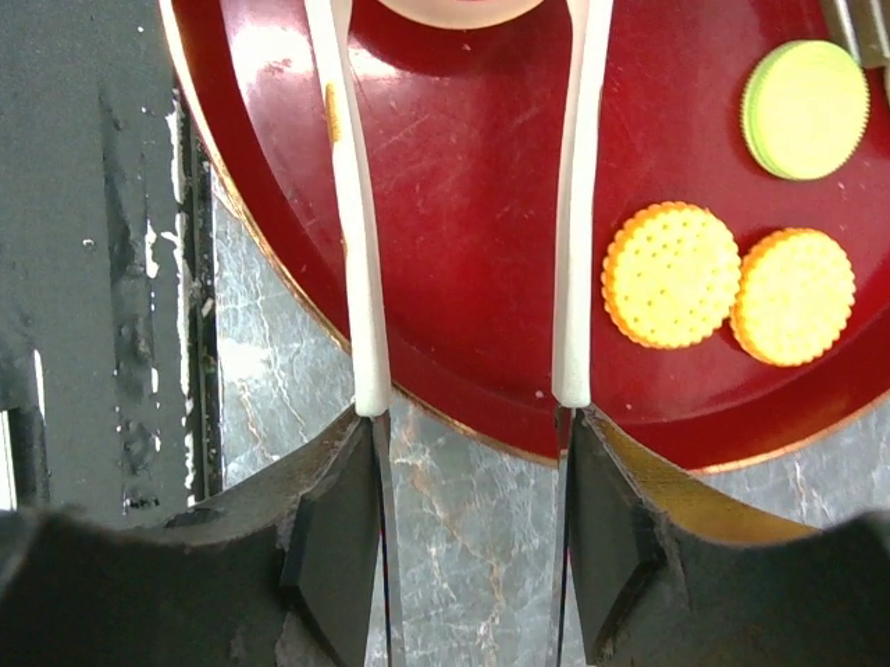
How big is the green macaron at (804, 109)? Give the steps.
Actual size ≈ 4.5 cm
Edges: (804, 39), (804, 179)
Apparent size = 179 - 39 = 140 px
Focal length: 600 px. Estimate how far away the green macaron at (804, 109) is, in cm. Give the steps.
Depth = focal length * actual size / apparent size = 600 * 4.5 / 140 = 19.3 cm
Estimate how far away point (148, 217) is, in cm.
16.7
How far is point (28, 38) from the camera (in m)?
0.151
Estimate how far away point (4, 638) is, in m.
0.033
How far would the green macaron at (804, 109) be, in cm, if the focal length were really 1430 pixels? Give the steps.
Depth = focal length * actual size / apparent size = 1430 * 4.5 / 140 = 46.0 cm
